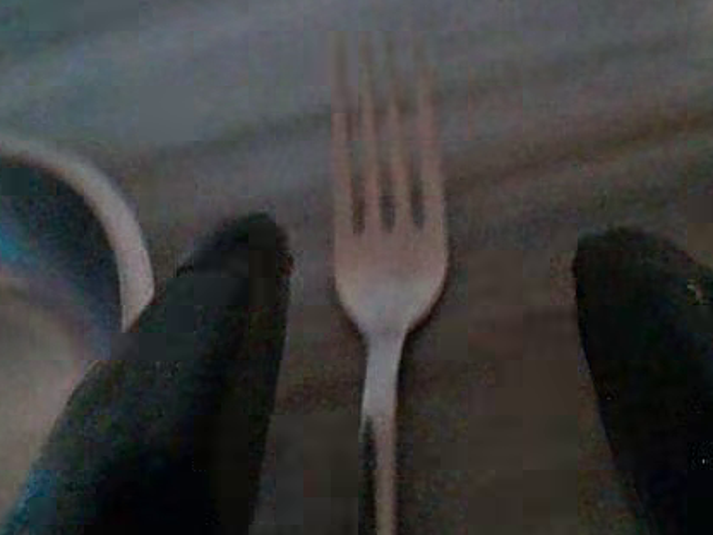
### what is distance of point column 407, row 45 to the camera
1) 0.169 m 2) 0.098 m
1) 0.169 m

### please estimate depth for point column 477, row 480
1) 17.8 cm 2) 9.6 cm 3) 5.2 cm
2) 9.6 cm

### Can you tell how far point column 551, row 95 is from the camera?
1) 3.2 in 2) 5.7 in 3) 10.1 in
2) 5.7 in

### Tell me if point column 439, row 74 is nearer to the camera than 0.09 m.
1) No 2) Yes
1) No

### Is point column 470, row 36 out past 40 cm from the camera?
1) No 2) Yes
1) No

